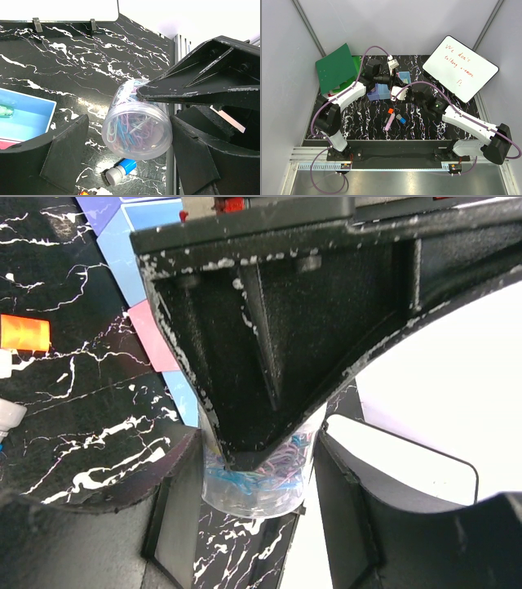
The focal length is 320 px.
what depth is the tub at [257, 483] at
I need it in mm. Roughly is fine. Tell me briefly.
Depth: 129 millimeters.
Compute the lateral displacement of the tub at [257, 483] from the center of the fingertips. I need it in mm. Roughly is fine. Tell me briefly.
Something like 1 millimeter left.
